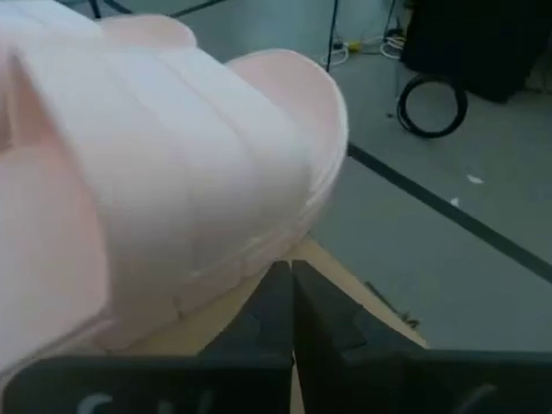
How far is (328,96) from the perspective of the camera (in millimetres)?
163

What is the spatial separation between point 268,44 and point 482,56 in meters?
1.13

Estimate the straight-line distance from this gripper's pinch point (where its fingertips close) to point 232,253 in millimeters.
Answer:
21

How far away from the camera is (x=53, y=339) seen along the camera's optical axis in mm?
101

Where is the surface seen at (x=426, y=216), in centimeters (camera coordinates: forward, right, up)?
(140.1, 55.0, -3.6)

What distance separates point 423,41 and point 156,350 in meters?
2.08

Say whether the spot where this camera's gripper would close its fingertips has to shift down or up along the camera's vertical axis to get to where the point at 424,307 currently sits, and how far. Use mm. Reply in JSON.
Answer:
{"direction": "down", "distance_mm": 293}

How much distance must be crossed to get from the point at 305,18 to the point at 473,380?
2689mm

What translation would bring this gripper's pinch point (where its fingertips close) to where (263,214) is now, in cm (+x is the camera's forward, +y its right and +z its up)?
(1.1, -0.9, 1.7)

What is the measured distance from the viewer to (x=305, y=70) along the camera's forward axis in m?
0.18

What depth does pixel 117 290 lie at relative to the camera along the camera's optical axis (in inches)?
3.88

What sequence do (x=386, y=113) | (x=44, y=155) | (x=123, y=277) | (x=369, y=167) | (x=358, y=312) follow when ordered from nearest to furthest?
(x=358, y=312) < (x=123, y=277) < (x=44, y=155) < (x=369, y=167) < (x=386, y=113)

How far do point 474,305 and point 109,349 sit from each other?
128.9cm

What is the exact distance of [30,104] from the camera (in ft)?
0.44

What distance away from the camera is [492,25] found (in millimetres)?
1673

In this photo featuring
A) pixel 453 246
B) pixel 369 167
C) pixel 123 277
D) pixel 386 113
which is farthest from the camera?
pixel 386 113

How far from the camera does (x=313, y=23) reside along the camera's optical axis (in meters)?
2.37

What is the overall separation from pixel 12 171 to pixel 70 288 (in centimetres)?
6.0

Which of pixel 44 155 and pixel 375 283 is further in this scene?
pixel 375 283

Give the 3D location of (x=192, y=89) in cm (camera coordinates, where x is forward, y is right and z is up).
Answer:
(12.6, -2.9, 4.0)

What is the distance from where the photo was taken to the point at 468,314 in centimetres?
116.4

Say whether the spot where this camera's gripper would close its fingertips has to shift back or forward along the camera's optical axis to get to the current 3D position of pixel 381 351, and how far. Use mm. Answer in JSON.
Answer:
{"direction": "back", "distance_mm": 50}

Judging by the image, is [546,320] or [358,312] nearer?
[358,312]

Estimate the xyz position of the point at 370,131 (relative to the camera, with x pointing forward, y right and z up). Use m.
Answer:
(1.694, 0.421, 0.337)

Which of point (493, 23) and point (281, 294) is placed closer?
point (281, 294)

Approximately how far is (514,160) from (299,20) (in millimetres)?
1547

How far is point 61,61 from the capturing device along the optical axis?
0.12 meters
